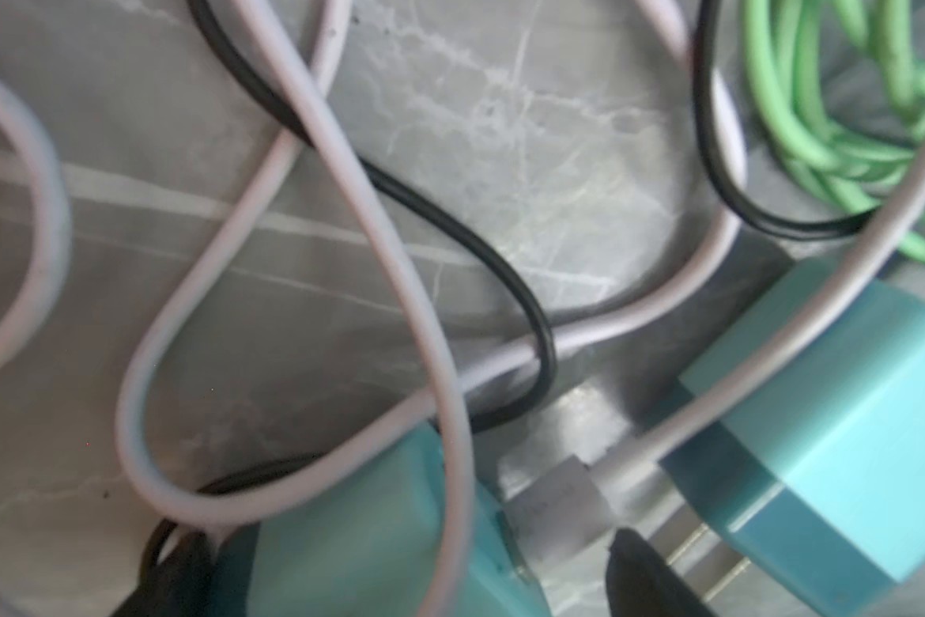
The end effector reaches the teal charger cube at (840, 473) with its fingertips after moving 2.6 inches right, 0.9 inches up and 0.1 inches back.
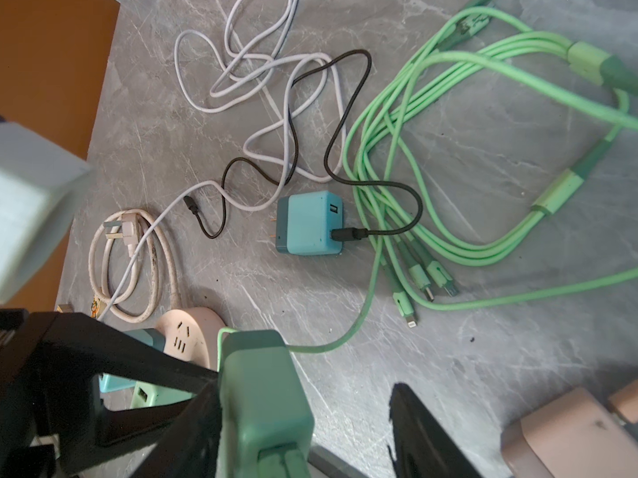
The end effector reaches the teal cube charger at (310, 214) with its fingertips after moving 0.3 inches right, 0.1 inches up and 5.0 inches forward.
